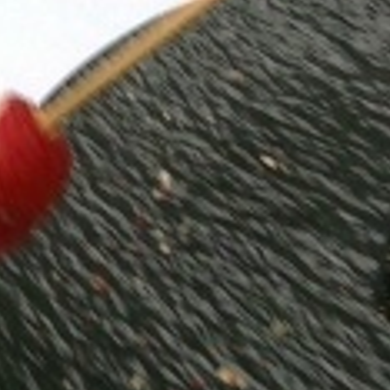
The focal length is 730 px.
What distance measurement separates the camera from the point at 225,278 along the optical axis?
213 mm

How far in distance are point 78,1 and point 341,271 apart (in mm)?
198

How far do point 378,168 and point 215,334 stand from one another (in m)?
0.068

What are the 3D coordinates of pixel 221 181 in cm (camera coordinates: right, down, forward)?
(0.7, -0.4, 23.4)

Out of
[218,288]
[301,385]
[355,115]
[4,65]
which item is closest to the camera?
[301,385]

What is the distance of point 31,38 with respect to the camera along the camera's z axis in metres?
0.331

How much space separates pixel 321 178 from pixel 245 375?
2.55 inches

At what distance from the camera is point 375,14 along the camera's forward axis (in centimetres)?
25.2

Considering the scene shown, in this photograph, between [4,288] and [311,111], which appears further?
[311,111]

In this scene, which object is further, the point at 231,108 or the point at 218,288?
the point at 231,108

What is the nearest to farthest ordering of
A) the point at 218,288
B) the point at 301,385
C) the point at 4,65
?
1. the point at 301,385
2. the point at 218,288
3. the point at 4,65

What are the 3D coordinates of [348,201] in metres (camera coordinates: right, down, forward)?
(0.041, 0.001, 0.219)

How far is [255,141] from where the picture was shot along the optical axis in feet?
0.787

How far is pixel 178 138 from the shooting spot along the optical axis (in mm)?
248

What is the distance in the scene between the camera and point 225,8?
268 mm

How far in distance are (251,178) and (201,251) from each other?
0.096 feet

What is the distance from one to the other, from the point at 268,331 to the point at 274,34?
11.0 cm

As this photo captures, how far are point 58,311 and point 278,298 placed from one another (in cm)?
6.2

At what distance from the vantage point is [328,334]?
196mm

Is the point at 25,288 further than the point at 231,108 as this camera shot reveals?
No

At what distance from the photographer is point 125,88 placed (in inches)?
10.29

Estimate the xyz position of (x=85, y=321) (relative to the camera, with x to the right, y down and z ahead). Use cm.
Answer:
(-3.2, 3.7, 21.1)

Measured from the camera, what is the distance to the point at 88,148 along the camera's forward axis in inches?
9.85
